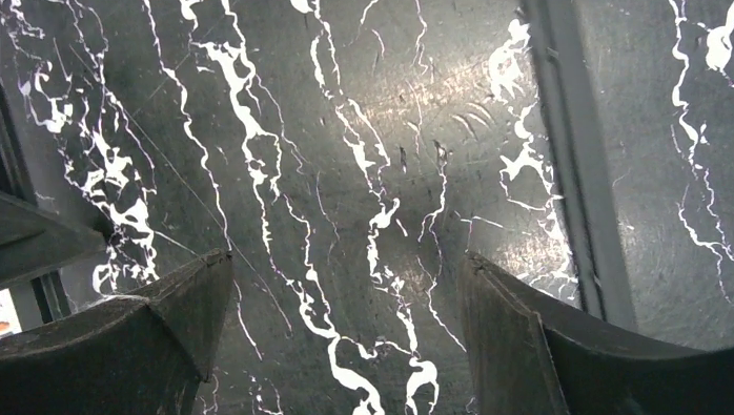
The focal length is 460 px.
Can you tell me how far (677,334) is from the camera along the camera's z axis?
25.2cm

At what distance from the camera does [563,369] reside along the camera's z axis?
72mm

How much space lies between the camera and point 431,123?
0.851ft

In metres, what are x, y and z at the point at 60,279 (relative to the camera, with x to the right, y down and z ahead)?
(-0.213, 0.050, 0.312)

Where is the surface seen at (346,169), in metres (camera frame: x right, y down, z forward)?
(-0.012, -0.022, 0.271)

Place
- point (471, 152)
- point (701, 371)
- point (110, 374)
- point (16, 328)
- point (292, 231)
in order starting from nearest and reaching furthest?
point (701, 371)
point (110, 374)
point (471, 152)
point (292, 231)
point (16, 328)

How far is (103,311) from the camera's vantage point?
91mm

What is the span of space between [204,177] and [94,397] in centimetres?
22.7

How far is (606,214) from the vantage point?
0.821 feet

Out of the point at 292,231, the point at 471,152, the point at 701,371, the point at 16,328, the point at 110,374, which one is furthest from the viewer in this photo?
the point at 16,328

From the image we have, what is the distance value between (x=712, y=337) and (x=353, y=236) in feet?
0.680

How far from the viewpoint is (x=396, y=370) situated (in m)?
0.282

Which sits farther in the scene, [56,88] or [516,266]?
[56,88]

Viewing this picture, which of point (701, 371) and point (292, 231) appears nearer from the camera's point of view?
point (701, 371)

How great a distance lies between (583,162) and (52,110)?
33.2 centimetres

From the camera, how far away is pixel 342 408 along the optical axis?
29.1 centimetres

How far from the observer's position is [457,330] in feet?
0.894

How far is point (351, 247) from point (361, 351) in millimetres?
66

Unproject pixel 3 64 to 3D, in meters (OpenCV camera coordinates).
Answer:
(-0.242, -0.095, 0.298)

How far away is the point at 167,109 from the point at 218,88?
0.037 metres

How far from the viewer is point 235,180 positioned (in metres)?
0.283

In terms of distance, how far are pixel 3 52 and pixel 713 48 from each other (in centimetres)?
42.3

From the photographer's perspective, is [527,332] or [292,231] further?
[292,231]
